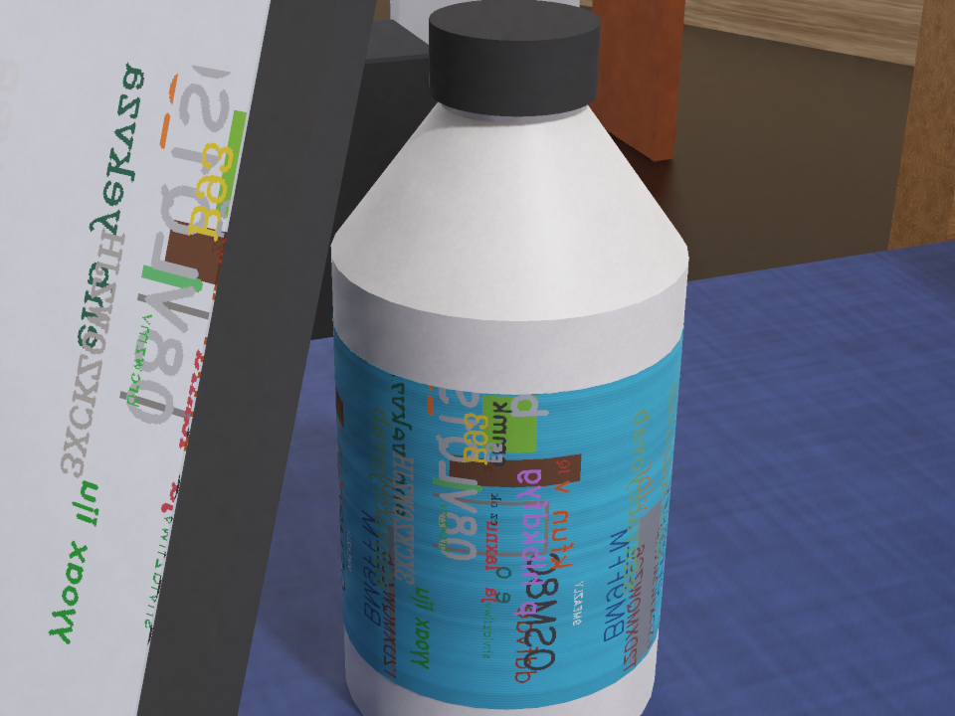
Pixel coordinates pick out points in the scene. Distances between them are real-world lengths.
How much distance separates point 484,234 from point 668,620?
12.4cm

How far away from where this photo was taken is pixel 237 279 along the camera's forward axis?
0.17 metres

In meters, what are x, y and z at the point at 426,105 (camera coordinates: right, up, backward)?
(-0.059, 0.288, -1.702)

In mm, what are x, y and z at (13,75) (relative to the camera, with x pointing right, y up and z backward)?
(-58, 36, -188)

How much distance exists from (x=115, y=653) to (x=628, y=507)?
11.9cm

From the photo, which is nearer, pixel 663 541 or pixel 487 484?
pixel 487 484

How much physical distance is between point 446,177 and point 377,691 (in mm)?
107

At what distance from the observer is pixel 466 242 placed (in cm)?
25.2

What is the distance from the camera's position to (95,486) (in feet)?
0.60

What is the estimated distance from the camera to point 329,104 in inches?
6.69

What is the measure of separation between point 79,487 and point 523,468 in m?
0.10

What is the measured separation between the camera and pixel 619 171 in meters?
0.26

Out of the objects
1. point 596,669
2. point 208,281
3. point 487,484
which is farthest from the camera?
point 596,669

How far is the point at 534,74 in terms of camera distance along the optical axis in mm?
249

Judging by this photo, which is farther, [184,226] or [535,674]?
[535,674]

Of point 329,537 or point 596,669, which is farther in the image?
point 329,537

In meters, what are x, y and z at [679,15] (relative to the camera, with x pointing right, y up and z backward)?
(0.414, 0.701, -3.046)

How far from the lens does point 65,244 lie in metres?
0.18

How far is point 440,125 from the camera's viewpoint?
0.26 m

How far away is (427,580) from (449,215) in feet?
0.23

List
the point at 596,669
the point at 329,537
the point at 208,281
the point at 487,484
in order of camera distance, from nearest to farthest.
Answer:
the point at 208,281, the point at 487,484, the point at 596,669, the point at 329,537

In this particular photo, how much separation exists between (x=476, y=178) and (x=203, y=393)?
0.302 ft

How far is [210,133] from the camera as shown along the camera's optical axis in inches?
6.85
